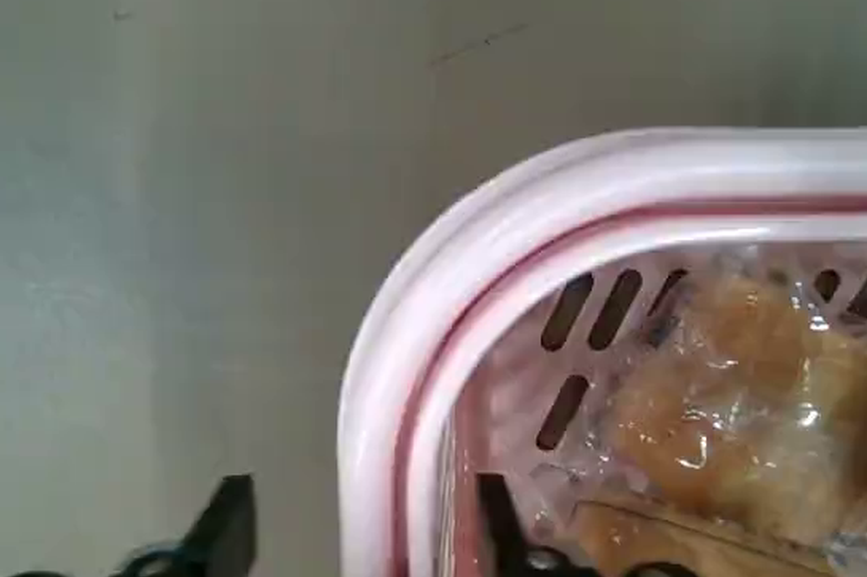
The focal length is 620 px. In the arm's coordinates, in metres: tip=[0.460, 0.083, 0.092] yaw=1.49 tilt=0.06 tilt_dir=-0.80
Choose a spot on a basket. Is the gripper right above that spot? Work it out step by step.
Basket: at (487, 333)
Where the gripper would land: (369, 496)
Error right in the image: about 0.024 m
Error up in the image: about 0.056 m
Image right, in the arm's axes = (cos(yaw), sin(yaw)) = (cos(1.49), sin(1.49)) = (0.081, 0.997)
Image up, in the arm's axes = (-sin(yaw), cos(yaw)) = (-0.997, 0.081)
Move = error right * image right + error up * image up = 0.024 * (0.081, 0.997) + 0.056 * (-0.997, 0.081) = (-0.054, 0.028) m
Target = tip + move = (0.460, 0.083) + (-0.054, 0.028) = (0.406, 0.111) m
Distance to move = sqrt((-0.054)^2 + 0.028^2) = 0.061 m
Lined up (within 0.02 m)? 0.061 >= 0.02, so no
